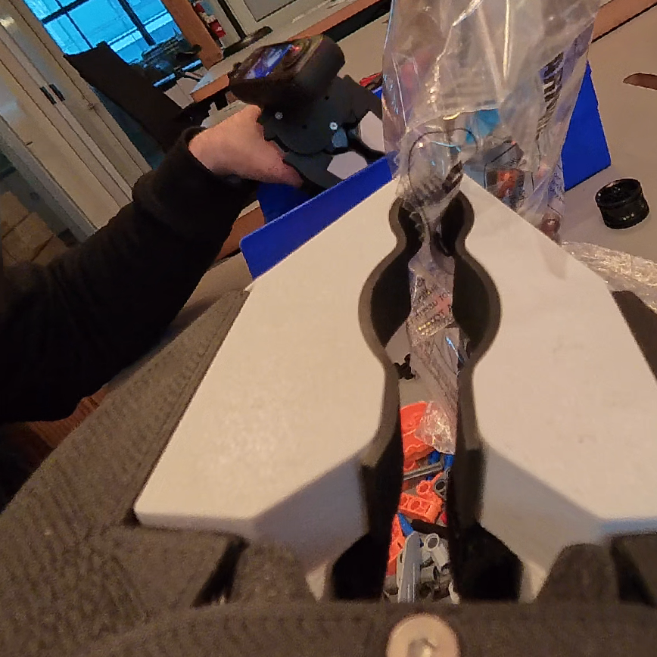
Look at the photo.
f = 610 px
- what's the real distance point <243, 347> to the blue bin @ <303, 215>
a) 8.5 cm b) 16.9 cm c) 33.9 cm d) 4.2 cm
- c
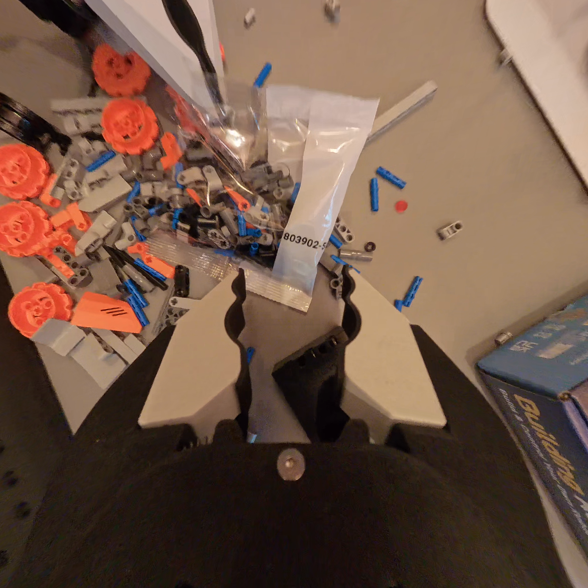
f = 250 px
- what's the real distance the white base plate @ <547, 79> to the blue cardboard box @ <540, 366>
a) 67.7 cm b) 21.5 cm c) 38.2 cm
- b
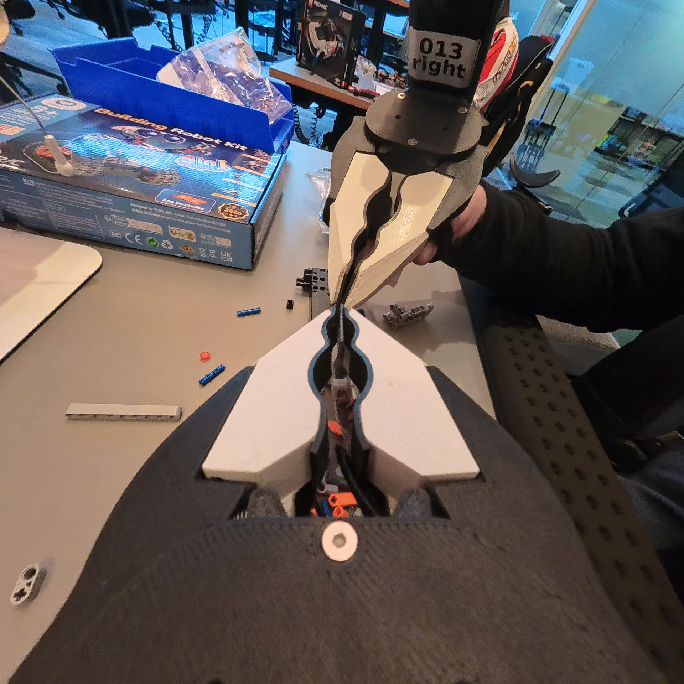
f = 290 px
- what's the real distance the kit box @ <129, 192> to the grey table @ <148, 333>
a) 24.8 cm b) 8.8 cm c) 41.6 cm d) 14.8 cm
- d
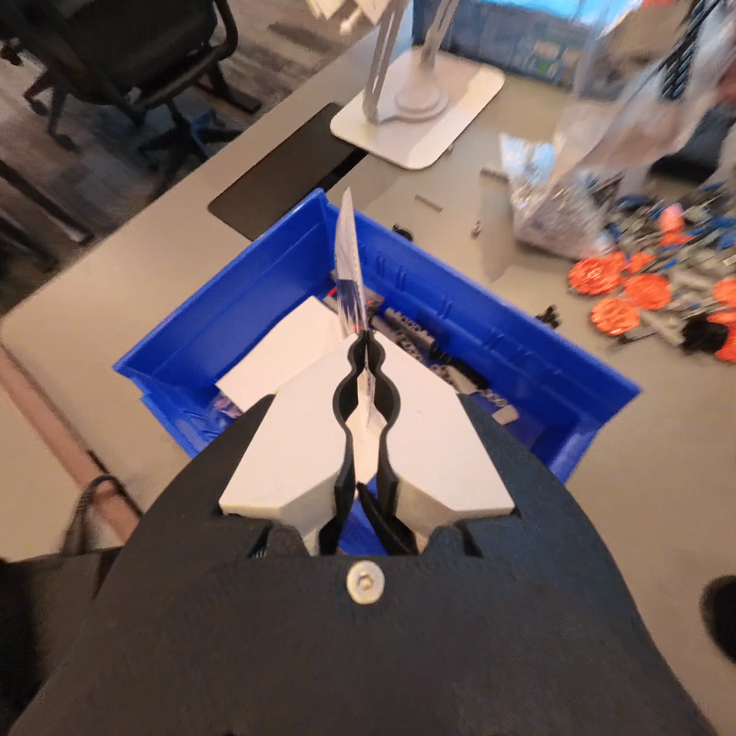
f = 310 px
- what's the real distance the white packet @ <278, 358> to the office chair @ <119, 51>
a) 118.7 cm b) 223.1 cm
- a
